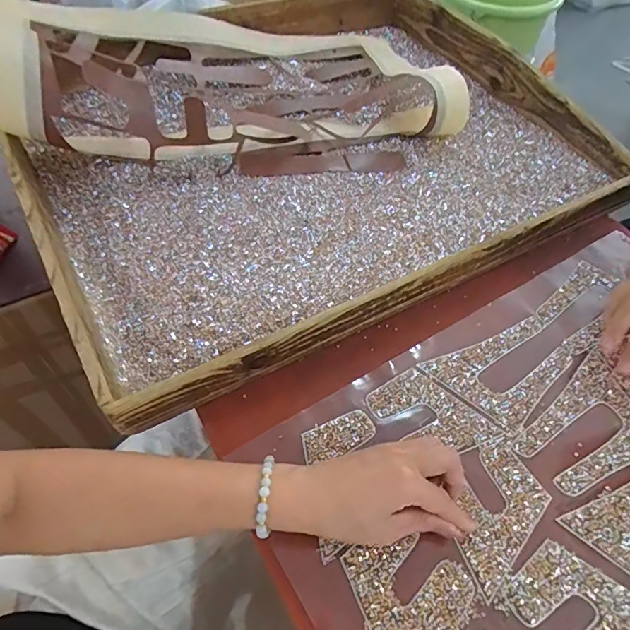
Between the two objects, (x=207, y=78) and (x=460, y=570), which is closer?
(x=460, y=570)

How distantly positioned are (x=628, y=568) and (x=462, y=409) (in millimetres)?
180

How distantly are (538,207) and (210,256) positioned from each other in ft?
1.373

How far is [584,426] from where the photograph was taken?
0.430 meters

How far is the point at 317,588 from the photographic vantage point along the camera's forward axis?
34.8cm

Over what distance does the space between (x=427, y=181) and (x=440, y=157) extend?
6.2cm

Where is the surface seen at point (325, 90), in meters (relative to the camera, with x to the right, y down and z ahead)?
(0.017, -0.353, 0.739)

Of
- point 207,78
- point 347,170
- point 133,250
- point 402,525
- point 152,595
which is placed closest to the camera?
point 402,525

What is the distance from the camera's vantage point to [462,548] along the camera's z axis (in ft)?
1.202

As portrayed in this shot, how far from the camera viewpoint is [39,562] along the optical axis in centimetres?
41.3

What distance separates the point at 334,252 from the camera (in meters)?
0.545

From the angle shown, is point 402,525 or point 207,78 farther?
point 207,78

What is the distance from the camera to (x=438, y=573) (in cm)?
35.6

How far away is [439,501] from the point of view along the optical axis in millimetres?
347

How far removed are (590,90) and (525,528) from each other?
255.6 centimetres

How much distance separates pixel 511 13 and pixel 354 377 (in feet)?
3.354

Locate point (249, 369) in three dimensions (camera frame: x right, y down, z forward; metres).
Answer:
(-0.061, 0.052, 0.439)

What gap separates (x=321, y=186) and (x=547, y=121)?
1.205ft

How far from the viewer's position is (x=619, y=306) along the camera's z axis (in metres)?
0.453

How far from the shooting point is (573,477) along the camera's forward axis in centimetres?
40.1

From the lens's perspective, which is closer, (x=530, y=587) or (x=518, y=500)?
(x=530, y=587)

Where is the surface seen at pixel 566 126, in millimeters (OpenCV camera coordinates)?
(362, -270, 658)

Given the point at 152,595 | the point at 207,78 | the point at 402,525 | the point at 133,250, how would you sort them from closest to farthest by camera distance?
1. the point at 402,525
2. the point at 152,595
3. the point at 133,250
4. the point at 207,78
